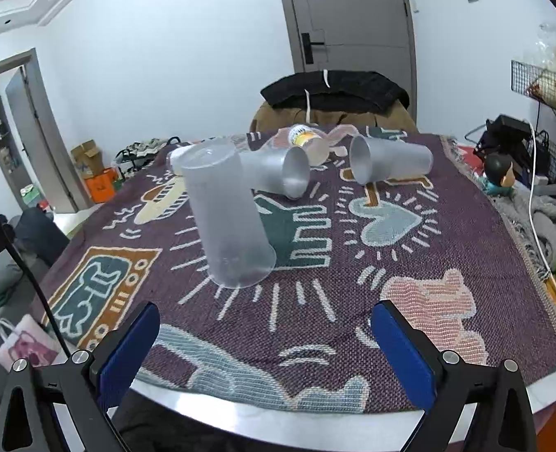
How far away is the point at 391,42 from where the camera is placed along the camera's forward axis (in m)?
1.302

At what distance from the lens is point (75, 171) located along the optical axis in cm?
212.4

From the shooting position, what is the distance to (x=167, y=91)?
1.729m

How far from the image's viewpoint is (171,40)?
1.442 meters

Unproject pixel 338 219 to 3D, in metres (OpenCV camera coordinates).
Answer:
(0.089, -0.010, 0.364)

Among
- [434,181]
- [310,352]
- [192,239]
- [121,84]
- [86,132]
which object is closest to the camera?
[310,352]

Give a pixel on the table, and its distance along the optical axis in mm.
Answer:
(268, 412), 174 mm

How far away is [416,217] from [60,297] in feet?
1.926

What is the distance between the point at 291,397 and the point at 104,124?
8.937 feet

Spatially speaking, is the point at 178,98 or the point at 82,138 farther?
the point at 82,138

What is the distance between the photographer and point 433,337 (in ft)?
0.645

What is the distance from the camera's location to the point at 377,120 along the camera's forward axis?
2.181 feet

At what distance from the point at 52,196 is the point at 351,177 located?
3.584 m

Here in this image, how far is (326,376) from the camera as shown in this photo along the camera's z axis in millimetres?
192

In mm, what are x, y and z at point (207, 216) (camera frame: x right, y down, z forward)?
(-69, -9, 243)

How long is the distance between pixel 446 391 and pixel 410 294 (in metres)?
0.215

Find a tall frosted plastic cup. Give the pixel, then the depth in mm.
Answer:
(224, 214), 243 mm

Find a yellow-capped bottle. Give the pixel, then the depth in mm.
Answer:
(305,136), 492 mm

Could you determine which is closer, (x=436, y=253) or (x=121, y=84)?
(x=436, y=253)

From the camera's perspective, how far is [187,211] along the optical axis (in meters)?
0.445
